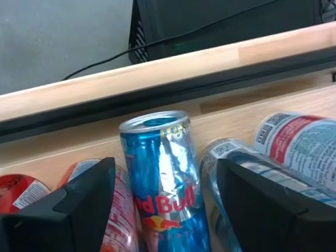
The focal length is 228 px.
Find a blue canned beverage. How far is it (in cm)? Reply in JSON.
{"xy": [164, 174], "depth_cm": 15.1}
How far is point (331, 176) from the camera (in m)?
0.12
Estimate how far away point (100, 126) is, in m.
0.23
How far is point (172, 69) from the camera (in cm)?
22.5
